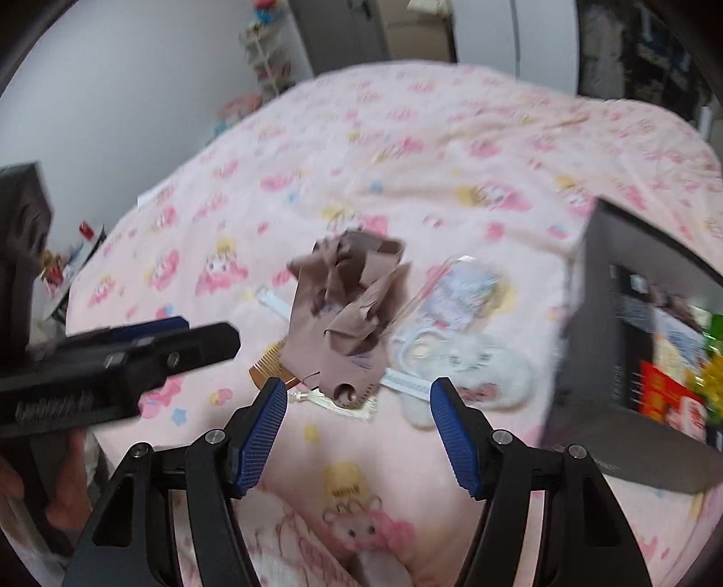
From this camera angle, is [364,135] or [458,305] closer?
[458,305]

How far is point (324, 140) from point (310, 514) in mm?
643

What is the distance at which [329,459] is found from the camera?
0.646 ft

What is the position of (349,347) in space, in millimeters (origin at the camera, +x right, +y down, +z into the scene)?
(-7, 32, 232)

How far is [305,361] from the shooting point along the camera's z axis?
0.242 m

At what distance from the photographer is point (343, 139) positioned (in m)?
0.513

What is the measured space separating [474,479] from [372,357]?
0.175 metres

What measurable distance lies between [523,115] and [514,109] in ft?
0.116

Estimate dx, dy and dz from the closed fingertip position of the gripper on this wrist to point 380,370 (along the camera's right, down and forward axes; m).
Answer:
(0.018, 0.015, 0.103)

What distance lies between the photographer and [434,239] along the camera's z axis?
314mm

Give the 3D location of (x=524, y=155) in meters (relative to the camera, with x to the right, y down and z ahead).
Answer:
(0.296, -0.273, 0.375)

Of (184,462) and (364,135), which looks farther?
(364,135)

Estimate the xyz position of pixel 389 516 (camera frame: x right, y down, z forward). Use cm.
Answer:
(2.4, 15.4, 16.5)

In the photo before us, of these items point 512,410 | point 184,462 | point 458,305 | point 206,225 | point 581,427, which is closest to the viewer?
point 184,462

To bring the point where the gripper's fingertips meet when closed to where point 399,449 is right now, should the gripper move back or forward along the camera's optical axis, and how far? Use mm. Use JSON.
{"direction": "forward", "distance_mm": 65}

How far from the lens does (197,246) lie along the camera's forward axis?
0.403m

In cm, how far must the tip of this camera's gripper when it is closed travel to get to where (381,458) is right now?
10.2

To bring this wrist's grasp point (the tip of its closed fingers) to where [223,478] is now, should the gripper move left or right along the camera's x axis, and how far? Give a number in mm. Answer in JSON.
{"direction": "left", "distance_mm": 39}

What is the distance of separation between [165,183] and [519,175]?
0.904 meters

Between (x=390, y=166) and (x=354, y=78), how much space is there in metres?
0.759

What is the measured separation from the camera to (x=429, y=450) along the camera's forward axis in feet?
0.620

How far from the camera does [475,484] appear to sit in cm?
6.2

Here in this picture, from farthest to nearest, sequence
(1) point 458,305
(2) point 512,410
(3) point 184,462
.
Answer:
(1) point 458,305 > (2) point 512,410 > (3) point 184,462

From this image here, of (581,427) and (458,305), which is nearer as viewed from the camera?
(581,427)

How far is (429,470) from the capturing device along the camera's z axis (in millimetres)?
180

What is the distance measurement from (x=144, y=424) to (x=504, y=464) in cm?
35.7

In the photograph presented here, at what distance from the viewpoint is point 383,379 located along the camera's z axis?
22.9cm
